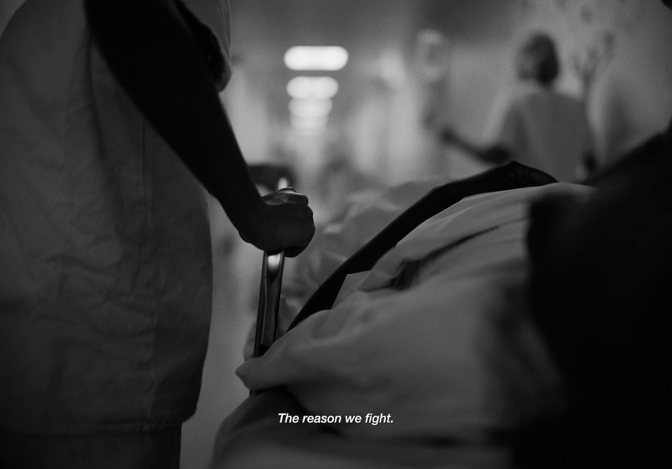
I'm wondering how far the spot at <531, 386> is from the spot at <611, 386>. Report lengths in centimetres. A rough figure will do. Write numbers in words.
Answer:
fifteen centimetres
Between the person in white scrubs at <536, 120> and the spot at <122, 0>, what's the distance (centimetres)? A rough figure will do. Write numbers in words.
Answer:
two hundred fifty-seven centimetres
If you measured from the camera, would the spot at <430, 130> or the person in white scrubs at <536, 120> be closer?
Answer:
the person in white scrubs at <536, 120>
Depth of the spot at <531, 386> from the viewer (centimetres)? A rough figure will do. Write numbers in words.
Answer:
one hundred thirty-eight centimetres
